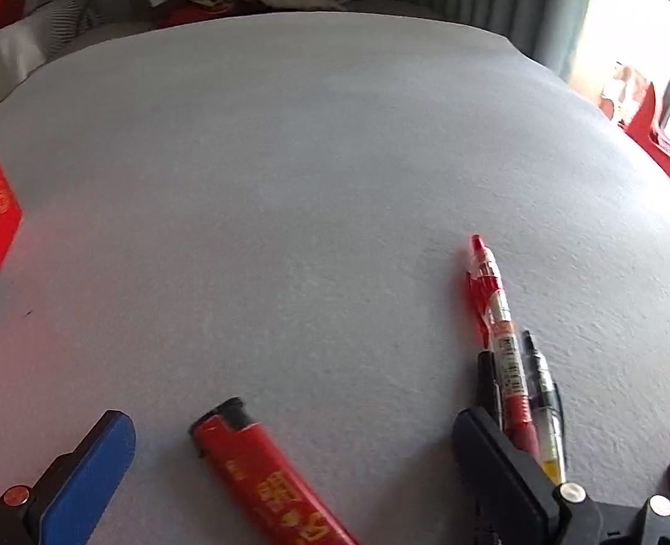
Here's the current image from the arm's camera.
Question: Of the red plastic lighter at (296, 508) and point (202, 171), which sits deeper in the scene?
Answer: Given the red plastic lighter at (296, 508) and point (202, 171), the farther one from the lens is point (202, 171).

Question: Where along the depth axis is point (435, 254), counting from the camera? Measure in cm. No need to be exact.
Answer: Measured from the camera, point (435, 254) is 13cm away.

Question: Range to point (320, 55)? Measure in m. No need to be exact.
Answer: The range from the camera to point (320, 55) is 0.28m.

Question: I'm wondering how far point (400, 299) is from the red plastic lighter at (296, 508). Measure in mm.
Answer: distance from the red plastic lighter at (296, 508) to point (400, 299) is roughly 70mm

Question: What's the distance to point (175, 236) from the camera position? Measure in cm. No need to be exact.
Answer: The depth of point (175, 236) is 13cm.

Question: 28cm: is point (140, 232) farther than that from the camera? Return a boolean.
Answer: False

